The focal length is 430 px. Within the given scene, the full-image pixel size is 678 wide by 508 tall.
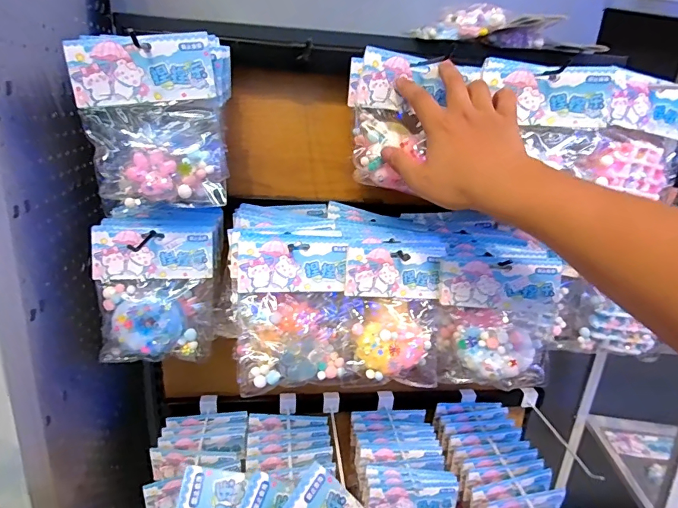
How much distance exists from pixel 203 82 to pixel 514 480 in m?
0.66

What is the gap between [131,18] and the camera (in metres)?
0.52

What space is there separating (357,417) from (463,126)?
50.9cm

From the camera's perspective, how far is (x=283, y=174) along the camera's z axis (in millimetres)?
619

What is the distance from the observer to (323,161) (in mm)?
624

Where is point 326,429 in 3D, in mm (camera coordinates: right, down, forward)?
(-20, 279, 680)

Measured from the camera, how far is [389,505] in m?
0.59

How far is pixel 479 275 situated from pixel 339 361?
189mm

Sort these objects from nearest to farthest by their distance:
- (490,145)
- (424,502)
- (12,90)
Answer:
(490,145) < (12,90) < (424,502)

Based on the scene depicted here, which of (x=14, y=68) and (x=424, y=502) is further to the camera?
(x=424, y=502)

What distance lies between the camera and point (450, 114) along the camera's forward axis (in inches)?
16.33

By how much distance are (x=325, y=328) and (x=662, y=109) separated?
46.3cm

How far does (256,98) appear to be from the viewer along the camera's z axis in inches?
22.46

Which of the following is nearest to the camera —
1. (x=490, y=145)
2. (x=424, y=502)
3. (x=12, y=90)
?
(x=490, y=145)

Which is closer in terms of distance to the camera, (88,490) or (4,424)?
(4,424)

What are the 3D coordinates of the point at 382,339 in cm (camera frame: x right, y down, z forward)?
(4.9, 9.6, 47.9)

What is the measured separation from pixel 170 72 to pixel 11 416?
1.175ft

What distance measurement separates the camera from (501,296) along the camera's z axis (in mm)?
492

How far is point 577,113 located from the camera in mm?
444

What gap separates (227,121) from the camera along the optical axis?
0.57m

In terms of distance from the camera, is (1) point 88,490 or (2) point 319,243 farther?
(1) point 88,490

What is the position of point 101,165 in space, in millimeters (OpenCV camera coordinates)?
(-237, -88, 426)

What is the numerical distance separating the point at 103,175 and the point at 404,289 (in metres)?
0.34
